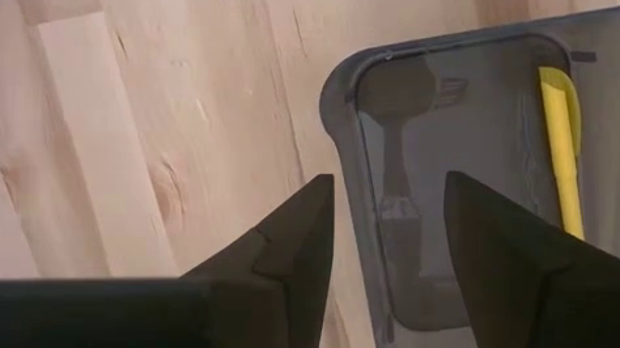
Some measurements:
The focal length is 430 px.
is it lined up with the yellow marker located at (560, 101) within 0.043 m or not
no
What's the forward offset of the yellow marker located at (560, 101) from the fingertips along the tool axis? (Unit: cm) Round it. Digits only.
12
